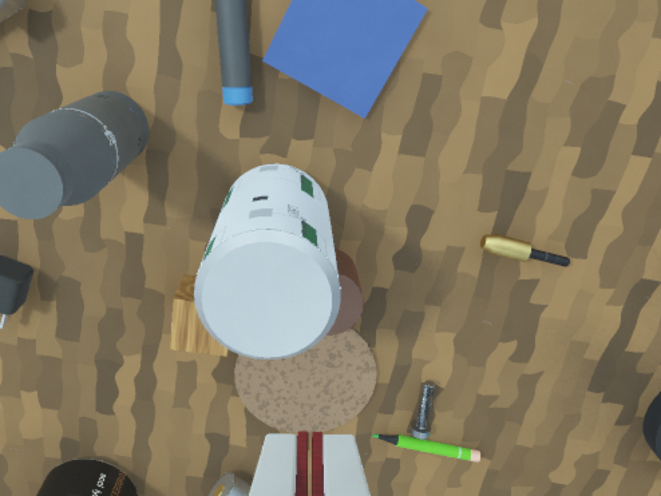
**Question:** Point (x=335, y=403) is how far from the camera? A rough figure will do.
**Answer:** 42 cm

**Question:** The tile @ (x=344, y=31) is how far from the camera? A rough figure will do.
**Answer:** 32 cm

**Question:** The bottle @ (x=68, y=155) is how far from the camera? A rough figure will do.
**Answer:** 24 cm

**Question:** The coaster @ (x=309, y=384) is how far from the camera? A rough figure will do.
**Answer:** 41 cm

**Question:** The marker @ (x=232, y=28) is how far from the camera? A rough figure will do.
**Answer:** 31 cm

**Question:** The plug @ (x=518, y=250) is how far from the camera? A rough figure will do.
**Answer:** 37 cm

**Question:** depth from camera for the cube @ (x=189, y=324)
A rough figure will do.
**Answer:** 35 cm

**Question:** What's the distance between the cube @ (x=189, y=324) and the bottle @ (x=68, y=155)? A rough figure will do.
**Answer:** 14 cm

